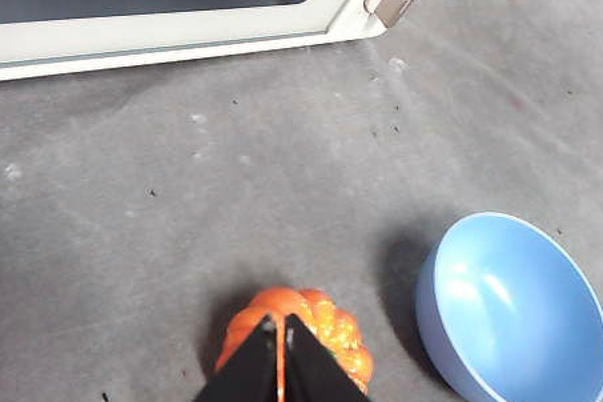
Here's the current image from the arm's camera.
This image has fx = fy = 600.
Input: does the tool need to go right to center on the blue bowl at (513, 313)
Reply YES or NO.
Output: YES
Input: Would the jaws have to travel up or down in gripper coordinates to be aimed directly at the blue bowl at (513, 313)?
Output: Go down.
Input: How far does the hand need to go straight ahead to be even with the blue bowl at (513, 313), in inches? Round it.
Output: Roughly 11 inches ahead of the tips.
